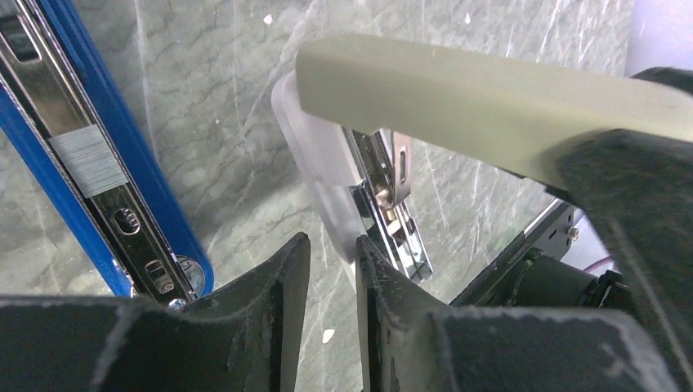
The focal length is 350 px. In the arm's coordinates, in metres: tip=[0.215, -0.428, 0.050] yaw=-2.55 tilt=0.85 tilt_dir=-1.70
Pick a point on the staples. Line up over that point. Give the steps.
Staples: at (86, 161)
Going straight down, the gripper lands at: (330, 238)
Error right in the image: about -0.078 m
Error up in the image: about 0.039 m
Image right, in the arm's axes = (cos(yaw), sin(yaw)) = (cos(-2.55), sin(-2.55)) = (-0.830, -0.558)
Image up, in the arm's axes = (-sin(yaw), cos(yaw)) = (0.558, -0.830)
Move = error right * image right + error up * image up = -0.078 * (-0.830, -0.558) + 0.039 * (0.558, -0.830) = (0.087, 0.011) m
Goal = tip + move = (0.215, -0.428) + (0.087, 0.011) = (0.302, -0.417) m
Length of the move = sqrt(0.087^2 + 0.011^2) = 0.088 m
Lined up to begin with (within 0.02 m)? 0.088 >= 0.02, so no
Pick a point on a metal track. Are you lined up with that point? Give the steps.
Metal track: at (391, 203)
Going straight down, the gripper lands at: (330, 238)
Error right in the image: about 0.016 m
Error up in the image: about 0.017 m
Image right, in the arm's axes = (cos(yaw), sin(yaw)) = (cos(-2.55), sin(-2.55)) = (-0.830, -0.558)
Image up, in the arm's axes = (-sin(yaw), cos(yaw)) = (0.558, -0.830)
Move = error right * image right + error up * image up = 0.016 * (-0.830, -0.558) + 0.017 * (0.558, -0.830) = (-0.004, -0.023) m
Goal = tip + move = (0.215, -0.428) + (-0.004, -0.023) = (0.211, -0.451) m
Length of the move = sqrt((-0.004)^2 + (-0.023)^2) = 0.023 m
Lined up (within 0.02 m)? 0.023 >= 0.02, so no
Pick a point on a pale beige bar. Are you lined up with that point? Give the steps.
Pale beige bar: at (491, 106)
Going straight down, the gripper lands at: (330, 238)
Error right in the image: about -0.008 m (as if seen from straight overhead; perspective puts the point's pixel right of the landing spot)
Error up in the image: about 0.057 m
Image right, in the arm's axes = (cos(yaw), sin(yaw)) = (cos(-2.55), sin(-2.55)) = (-0.830, -0.558)
Image up, in the arm's axes = (-sin(yaw), cos(yaw)) = (0.558, -0.830)
Move = error right * image right + error up * image up = -0.008 * (-0.830, -0.558) + 0.057 * (0.558, -0.830) = (0.038, -0.043) m
Goal = tip + move = (0.215, -0.428) + (0.038, -0.043) = (0.253, -0.471) m
Length of the move = sqrt(0.038^2 + (-0.043)^2) = 0.057 m
Lined up (within 0.02 m)? 0.057 >= 0.02, so no
